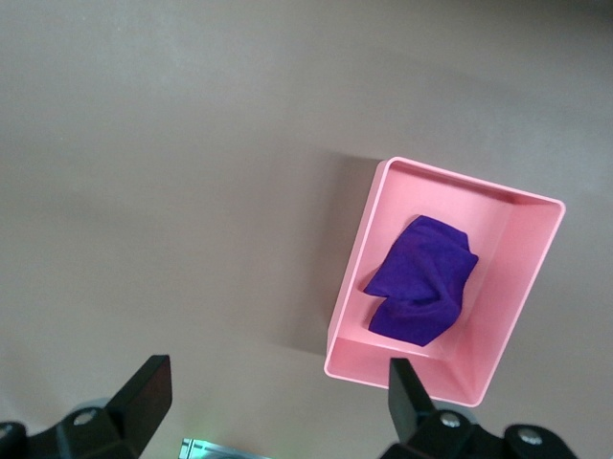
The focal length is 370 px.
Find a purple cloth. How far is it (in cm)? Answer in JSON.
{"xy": [424, 272], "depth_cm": 56.5}
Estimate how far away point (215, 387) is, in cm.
65.1
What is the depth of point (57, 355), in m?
0.636
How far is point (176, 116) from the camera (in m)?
0.535
